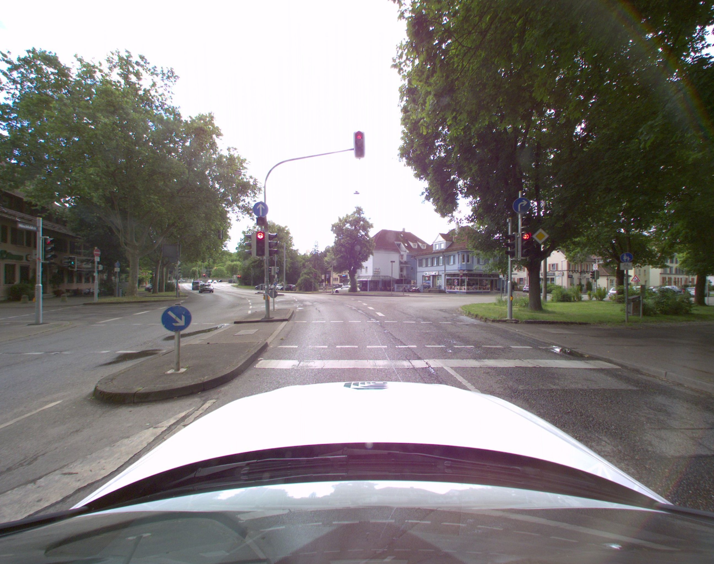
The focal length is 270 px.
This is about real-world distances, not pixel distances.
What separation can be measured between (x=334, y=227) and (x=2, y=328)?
96.1 feet

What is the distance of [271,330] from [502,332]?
23.8ft

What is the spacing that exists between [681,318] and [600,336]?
347 inches

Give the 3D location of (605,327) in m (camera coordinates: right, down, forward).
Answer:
(8.89, 1.72, 9.78)

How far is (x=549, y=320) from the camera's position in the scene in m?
10.5

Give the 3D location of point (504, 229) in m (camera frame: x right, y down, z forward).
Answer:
(6.71, -2.36, 12.58)

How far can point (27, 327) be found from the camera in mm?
9734

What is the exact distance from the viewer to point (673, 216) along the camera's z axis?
14.5 metres

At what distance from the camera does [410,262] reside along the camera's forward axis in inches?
2401

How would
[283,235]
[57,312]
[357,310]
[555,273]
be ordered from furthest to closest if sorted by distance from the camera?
[283,235] → [555,273] → [57,312] → [357,310]

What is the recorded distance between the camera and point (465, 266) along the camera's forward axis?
43167mm

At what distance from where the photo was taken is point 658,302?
1407 centimetres

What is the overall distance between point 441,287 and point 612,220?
39684mm

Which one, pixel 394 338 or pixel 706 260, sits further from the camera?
pixel 706 260

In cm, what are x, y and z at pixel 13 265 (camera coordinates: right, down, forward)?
(-2839, -119, 2178)

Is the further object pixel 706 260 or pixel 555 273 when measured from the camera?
pixel 555 273

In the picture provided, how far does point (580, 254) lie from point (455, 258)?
23.5 m

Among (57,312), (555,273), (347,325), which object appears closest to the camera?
(347,325)

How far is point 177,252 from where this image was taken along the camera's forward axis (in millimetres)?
26307

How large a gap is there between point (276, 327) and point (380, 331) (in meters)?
3.38

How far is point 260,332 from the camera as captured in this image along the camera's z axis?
8019 millimetres

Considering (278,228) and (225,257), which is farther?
(278,228)

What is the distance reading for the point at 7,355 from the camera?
19.6ft
